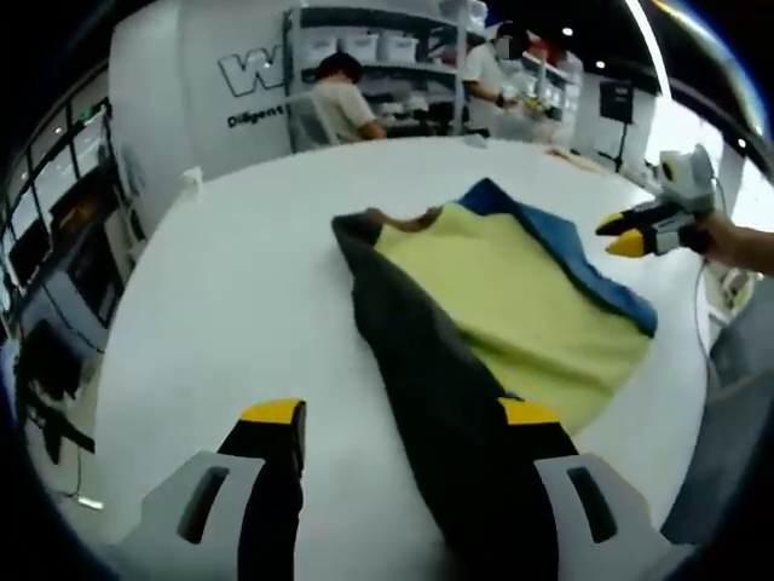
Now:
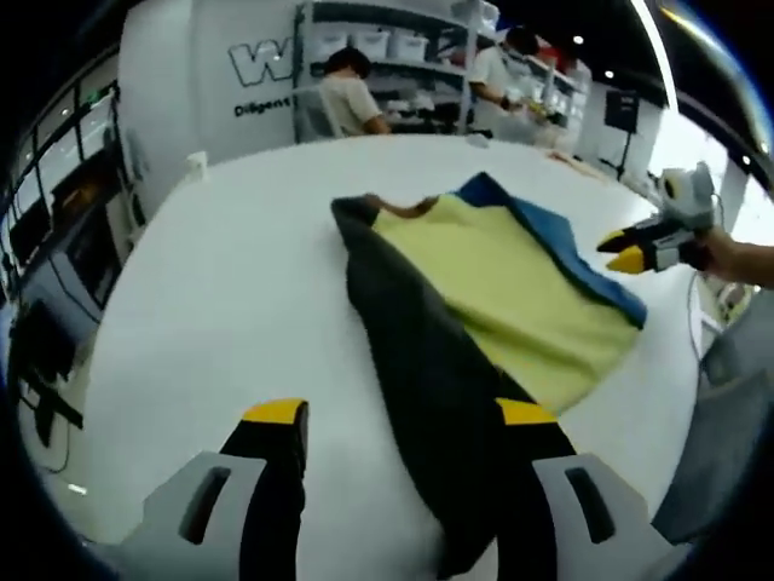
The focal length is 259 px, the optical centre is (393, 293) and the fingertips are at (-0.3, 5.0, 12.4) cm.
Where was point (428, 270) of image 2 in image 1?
[436, 291]
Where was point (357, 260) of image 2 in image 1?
[362, 285]
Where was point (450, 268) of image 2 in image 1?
[458, 286]
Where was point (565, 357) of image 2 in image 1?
[575, 375]
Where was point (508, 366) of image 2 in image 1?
[518, 387]
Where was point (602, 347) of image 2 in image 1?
[613, 362]
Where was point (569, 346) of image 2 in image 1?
[579, 364]
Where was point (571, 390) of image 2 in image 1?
[581, 408]
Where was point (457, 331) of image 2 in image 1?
[468, 357]
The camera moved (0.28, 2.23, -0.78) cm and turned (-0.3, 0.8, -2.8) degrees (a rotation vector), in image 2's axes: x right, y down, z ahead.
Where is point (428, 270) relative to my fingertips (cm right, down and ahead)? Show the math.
In image 1: (436, 291)
Lens distortion: small
Corrected for the turn = (436, 291) rotated by (0.3, -0.8, 2.8) degrees = (432, 292)
Parallax in y = 292 − 270 = 22 px
Pixels from centre = 292 − 293 = -1 px
Depth = (focal length × move down − pixels from centre × move ahead) / parallax = (259 × 2.23 − (-1) × (-0.78)) / 22 = (577.57 − 0.78) / 22 = 576.79 / 22 = 26.2 cm
Right of the camera = (x − centre x) × depth / focal length = (428 − 393) × 26.2 / 259 = 3.5 cm
Down from the camera = (y − centre y) × depth / focal length = (270 − 293) × 26.2 / 259 = -2.3 cm
From the fingertips = (right, down, depth) − fingertips = (3.5, -2.3, 26.2) − (-0.3, 5.0, 12.4) = (3.8, -7.3, 13.8) cm
Would closing now pinch that exact spot? no
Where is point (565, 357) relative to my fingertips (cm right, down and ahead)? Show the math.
In image 1: (575, 375)
Lens distortion: too large to triangulate
Depth ≈ 19.1 cm
Right of the camera ≈ 15.5 cm
Down from the camera ≈ 5.8 cm
From the fingertips = (right, down, depth) − fingertips = (15.5, 5.8, 19.1) − (-0.3, 5.0, 12.4) = (15.8, 0.8, 6.7) cm
Would closing now pinch that exact spot? no
